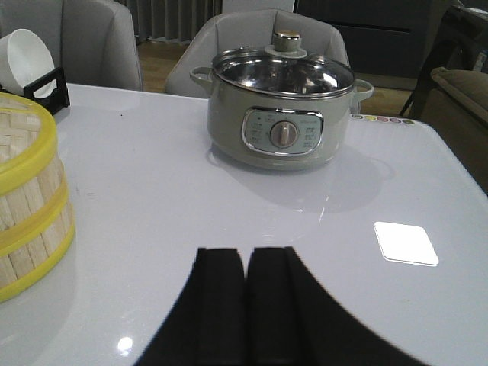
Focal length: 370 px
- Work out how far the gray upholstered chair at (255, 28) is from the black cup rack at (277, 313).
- Approximately 95.7cm.
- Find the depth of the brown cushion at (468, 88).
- Approximately 138.5cm.
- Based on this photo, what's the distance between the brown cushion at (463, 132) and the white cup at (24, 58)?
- Approximately 135.3cm.
